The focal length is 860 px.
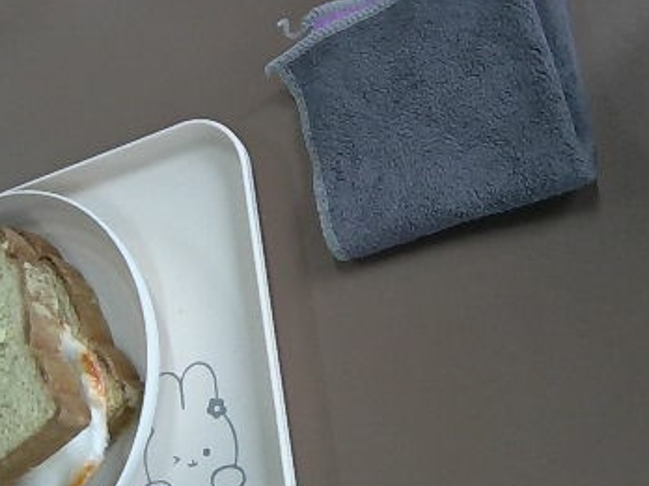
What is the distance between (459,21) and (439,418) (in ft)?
0.59

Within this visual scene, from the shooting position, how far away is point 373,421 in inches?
14.95

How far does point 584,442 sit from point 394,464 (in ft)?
0.27

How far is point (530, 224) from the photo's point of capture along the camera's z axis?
1.202 feet

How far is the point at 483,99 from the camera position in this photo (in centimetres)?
37.8

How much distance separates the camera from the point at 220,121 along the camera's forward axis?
0.46 metres

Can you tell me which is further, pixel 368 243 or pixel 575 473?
pixel 368 243

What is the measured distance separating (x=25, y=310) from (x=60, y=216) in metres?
0.08

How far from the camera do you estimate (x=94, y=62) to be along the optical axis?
506 millimetres

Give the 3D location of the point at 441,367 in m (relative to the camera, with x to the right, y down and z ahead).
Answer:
(0.050, 0.054, 0.371)

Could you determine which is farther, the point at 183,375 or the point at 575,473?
the point at 183,375

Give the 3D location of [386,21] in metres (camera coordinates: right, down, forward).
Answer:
(0.030, -0.106, 0.408)

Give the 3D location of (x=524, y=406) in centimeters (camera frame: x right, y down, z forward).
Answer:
(8.2, 6.7, 35.1)

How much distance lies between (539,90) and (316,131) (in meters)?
0.11

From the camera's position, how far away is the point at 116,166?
477 millimetres

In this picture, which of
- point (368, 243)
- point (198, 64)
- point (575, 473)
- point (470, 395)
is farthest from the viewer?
point (198, 64)

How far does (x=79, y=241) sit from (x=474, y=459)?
0.25 metres

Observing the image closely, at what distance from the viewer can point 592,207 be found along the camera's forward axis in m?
0.36

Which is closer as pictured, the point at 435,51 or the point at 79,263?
the point at 435,51

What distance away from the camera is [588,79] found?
0.37 m

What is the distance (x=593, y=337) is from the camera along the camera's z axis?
34.4cm

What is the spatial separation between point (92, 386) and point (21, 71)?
22.1 cm

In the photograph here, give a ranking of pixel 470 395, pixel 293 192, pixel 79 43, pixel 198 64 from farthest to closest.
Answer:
pixel 79 43 → pixel 198 64 → pixel 293 192 → pixel 470 395
